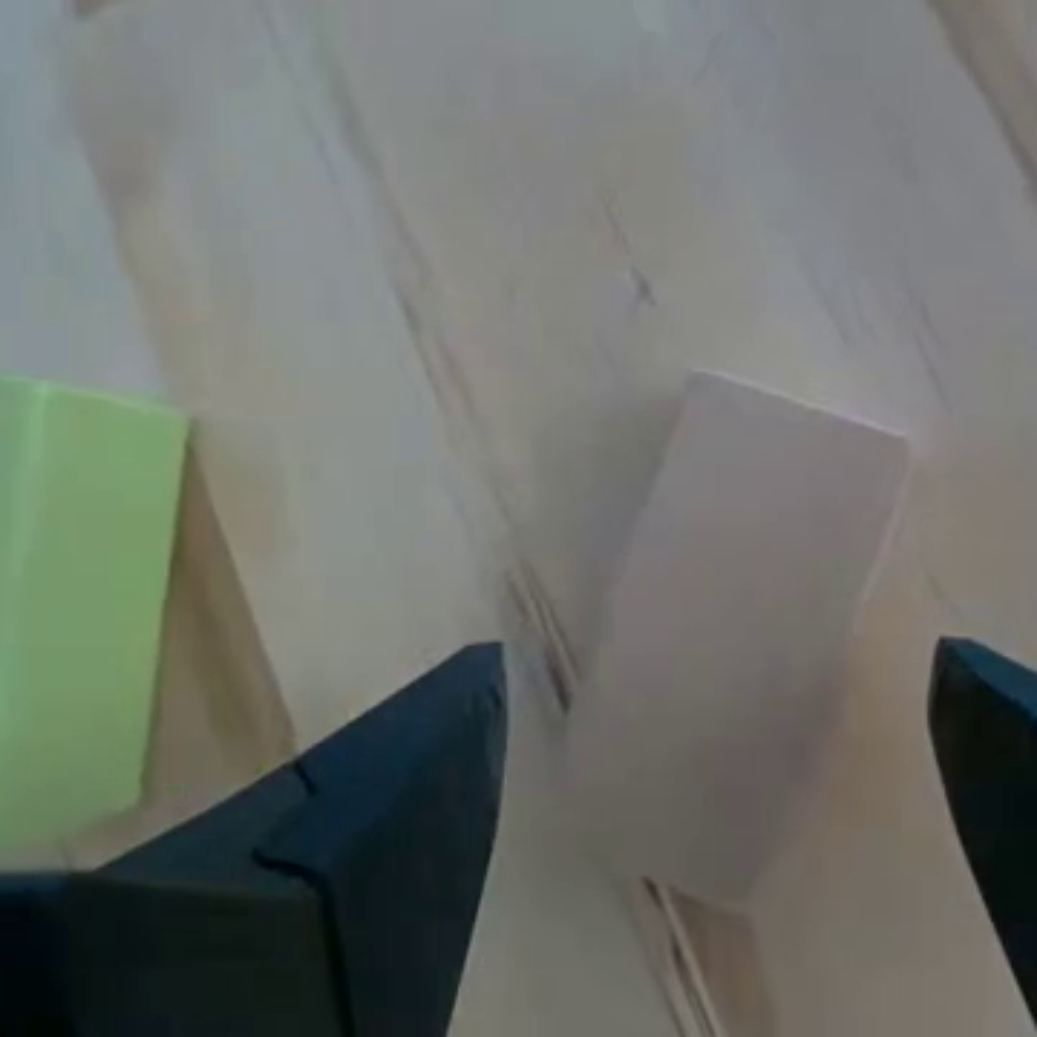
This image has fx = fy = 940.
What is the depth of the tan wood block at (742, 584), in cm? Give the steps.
Real size ≈ 6.1 cm
Opposite edges: (649, 877), (799, 405)
Size in pixels = √((799 - 649)² + (877 - 405)²) = 495 px
Depth = focal length · real size / size in pixels = 940 · 6.1 / 495 = 11.6 cm
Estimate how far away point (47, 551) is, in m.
0.120
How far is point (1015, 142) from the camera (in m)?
0.124
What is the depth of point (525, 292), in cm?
13.6
